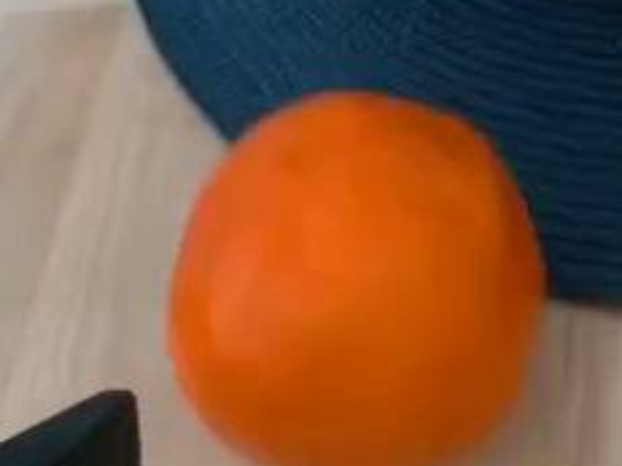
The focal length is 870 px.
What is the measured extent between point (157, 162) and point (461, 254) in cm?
12.5

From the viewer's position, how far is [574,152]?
21.5 cm

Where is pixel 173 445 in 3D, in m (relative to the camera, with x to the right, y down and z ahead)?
(-0.033, 0.051, 0.209)

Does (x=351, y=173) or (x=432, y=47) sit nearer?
(x=351, y=173)

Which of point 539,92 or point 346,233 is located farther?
point 539,92

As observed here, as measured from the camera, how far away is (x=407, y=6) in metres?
0.254

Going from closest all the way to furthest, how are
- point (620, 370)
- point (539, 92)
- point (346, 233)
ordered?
point (346, 233), point (620, 370), point (539, 92)

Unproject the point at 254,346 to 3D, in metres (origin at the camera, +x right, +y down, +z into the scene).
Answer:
(-0.010, 0.020, 0.155)

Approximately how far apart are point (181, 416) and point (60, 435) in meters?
0.123

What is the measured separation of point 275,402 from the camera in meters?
0.155

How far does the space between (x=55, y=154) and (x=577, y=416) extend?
0.170 m

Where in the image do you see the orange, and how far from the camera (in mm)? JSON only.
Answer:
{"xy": [356, 286], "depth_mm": 152}

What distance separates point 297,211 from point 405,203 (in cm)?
1.9

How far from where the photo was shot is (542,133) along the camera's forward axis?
22.1 cm

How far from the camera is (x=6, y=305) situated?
0.245 meters

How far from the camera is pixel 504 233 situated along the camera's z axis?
16.4 cm

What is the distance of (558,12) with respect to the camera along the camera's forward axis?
0.238 m

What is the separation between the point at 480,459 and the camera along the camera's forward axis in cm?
18.7
